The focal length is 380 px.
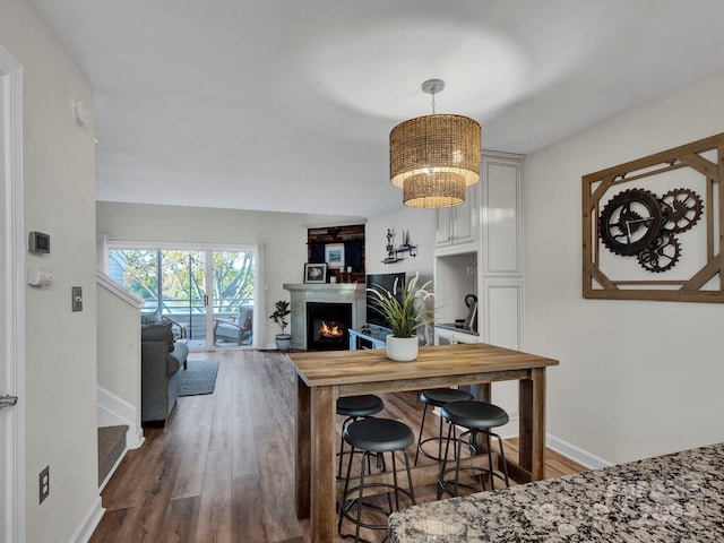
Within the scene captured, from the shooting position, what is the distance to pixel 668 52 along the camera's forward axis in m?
1.81

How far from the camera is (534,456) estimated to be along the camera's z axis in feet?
7.04

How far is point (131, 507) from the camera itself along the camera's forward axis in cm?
220

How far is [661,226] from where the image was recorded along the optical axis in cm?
222

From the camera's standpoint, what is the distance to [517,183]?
3.28 m

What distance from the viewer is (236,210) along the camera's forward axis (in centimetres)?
711

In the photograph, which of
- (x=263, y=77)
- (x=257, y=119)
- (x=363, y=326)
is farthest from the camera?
(x=363, y=326)

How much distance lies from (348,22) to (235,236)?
5967mm

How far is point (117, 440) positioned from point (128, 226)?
4.92 metres

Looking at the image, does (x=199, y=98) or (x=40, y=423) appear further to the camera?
(x=199, y=98)

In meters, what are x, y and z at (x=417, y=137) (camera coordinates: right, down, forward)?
(0.28, -0.68, 1.91)

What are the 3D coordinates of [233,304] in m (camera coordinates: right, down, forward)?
(-2.42, 0.63, 7.15)

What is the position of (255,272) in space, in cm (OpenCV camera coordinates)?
(-201, 1, 713)

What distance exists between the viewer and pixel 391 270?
6020 mm

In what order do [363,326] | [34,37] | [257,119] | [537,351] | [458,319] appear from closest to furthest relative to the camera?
1. [34,37]
2. [257,119]
3. [537,351]
4. [458,319]
5. [363,326]

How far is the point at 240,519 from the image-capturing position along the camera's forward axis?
6.84 ft

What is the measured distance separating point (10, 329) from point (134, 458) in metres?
1.91

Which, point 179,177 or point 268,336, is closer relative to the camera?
point 179,177

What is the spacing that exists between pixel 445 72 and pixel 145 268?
644 centimetres

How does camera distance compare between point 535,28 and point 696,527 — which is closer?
point 696,527

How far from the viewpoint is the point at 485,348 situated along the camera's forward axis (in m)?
2.43

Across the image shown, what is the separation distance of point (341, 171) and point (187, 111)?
5.41 feet

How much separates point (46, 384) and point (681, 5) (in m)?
3.01
